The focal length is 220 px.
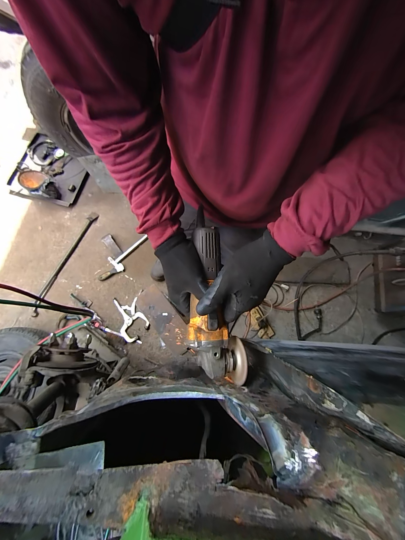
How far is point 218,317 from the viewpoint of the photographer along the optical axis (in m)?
0.370

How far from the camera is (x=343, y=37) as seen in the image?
0.159 m

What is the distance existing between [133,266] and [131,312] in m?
0.272

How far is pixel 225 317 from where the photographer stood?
0.371 m

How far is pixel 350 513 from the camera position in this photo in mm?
175

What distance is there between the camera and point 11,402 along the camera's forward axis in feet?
1.456

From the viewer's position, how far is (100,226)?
1.388 meters

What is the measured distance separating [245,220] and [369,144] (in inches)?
11.15

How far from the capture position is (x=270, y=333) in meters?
1.213

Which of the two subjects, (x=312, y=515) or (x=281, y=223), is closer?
(x=312, y=515)

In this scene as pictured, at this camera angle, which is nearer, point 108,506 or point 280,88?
point 108,506

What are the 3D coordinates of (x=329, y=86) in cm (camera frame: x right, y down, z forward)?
(11.0, -15.9, 18.9)

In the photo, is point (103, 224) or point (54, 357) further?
point (103, 224)

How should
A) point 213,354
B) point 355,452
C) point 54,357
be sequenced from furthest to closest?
point 54,357 → point 213,354 → point 355,452

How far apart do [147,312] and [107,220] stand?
75.4 cm

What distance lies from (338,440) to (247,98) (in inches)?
13.74

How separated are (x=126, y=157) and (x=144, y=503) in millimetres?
397

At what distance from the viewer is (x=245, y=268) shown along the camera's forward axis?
29.9 cm

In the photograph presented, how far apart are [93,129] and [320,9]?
0.284 metres

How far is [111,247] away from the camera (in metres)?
1.319

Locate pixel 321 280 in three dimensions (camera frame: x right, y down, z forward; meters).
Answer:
(0.727, 0.067, 1.327)

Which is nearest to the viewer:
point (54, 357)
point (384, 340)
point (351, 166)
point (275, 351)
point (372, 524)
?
point (372, 524)

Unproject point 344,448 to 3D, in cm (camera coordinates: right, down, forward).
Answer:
(13.1, 16.5, 20.1)
